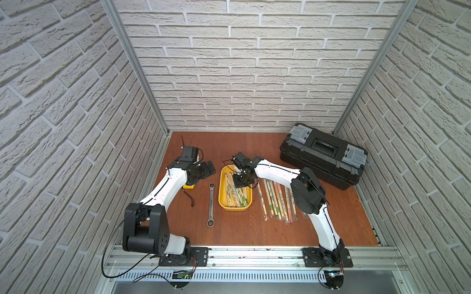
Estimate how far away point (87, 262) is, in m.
0.644
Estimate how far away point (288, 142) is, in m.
0.956
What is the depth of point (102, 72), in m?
0.691
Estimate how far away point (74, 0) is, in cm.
57.4
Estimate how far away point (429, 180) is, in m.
0.637
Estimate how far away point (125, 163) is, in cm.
83.8
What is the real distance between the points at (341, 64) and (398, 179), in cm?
60.9
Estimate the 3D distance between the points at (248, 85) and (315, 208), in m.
0.734
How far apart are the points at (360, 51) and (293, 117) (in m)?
0.478
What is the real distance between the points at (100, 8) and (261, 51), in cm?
67.3
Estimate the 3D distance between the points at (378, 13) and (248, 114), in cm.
75.5
